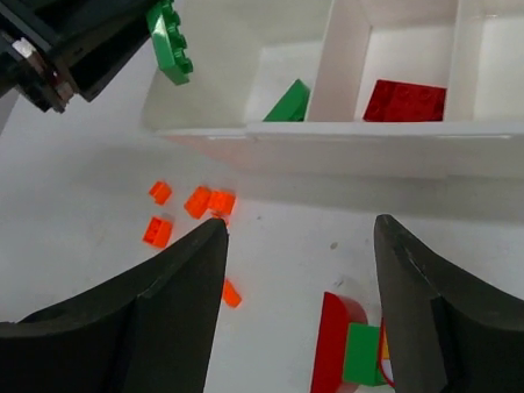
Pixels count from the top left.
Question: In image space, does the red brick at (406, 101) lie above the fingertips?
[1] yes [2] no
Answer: [1]

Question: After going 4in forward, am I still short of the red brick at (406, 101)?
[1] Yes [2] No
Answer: [1]

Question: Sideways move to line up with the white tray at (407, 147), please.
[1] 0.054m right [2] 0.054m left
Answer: [1]

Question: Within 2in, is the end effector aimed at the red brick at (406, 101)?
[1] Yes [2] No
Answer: [2]

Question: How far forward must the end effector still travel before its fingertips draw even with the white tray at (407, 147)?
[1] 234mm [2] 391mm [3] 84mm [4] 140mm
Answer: [3]

